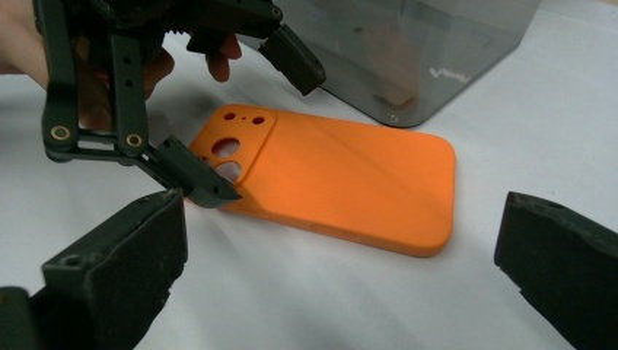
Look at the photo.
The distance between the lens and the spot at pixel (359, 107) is 21.3 centimeters.
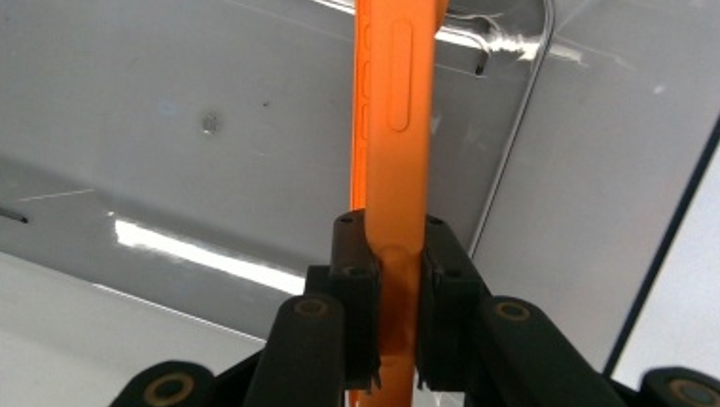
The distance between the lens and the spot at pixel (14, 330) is 18.4 centimeters.
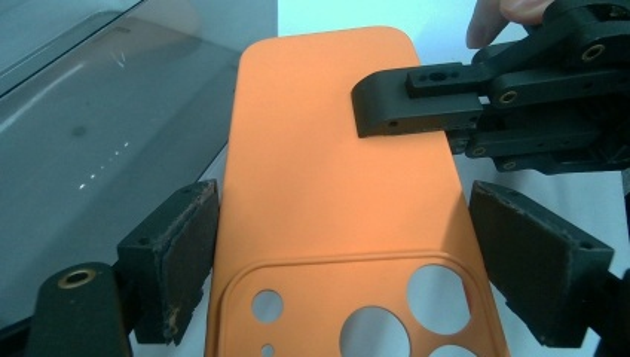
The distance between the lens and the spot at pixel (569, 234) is 6.1 centimeters.
